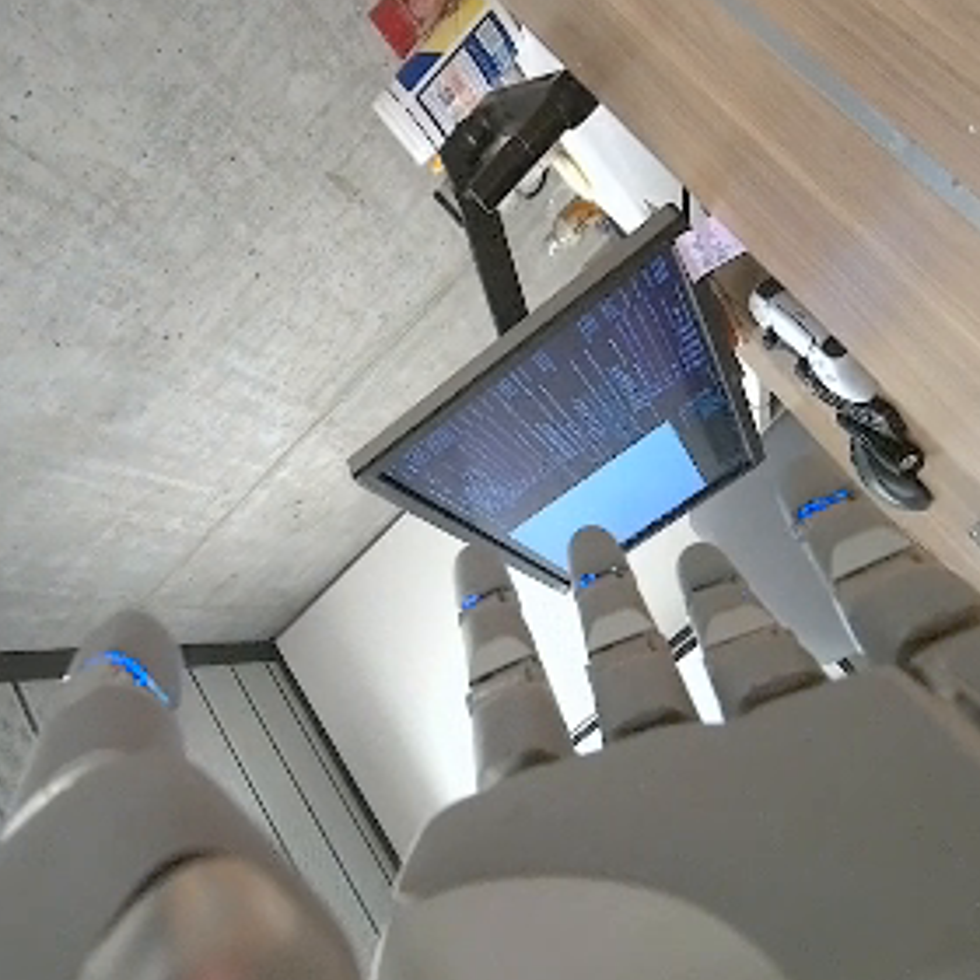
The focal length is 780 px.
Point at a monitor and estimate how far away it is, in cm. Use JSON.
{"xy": [582, 432], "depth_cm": 88.4}
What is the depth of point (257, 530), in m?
2.159
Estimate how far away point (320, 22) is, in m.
1.163
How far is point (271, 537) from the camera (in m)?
2.234
